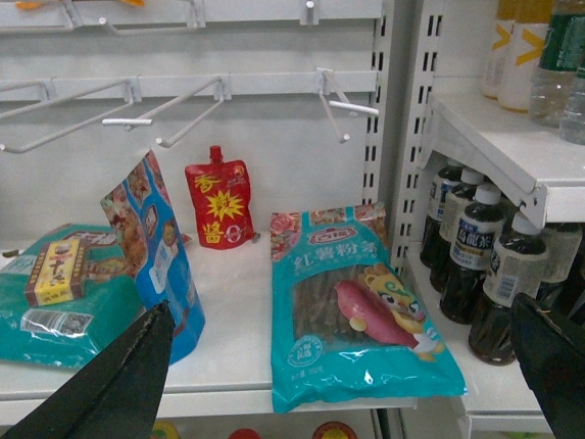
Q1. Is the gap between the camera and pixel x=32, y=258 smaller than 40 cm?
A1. No.

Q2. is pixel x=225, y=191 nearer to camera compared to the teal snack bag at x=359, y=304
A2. No.

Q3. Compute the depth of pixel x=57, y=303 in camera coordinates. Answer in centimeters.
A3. 49.9 cm.

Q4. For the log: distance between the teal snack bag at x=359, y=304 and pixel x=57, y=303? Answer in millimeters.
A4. 367 mm.

